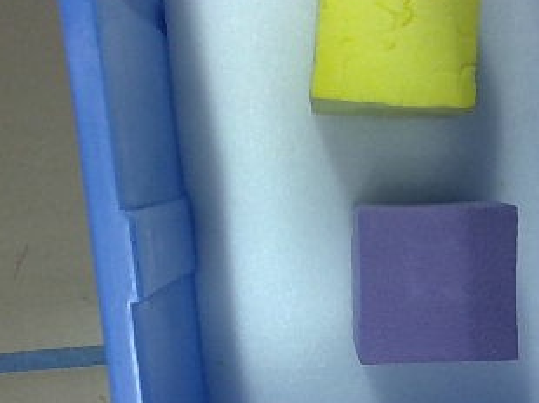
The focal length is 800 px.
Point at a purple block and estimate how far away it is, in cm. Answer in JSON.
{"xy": [433, 264], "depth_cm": 30.2}
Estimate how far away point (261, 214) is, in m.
0.363
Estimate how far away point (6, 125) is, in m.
0.391
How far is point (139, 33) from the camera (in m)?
0.314
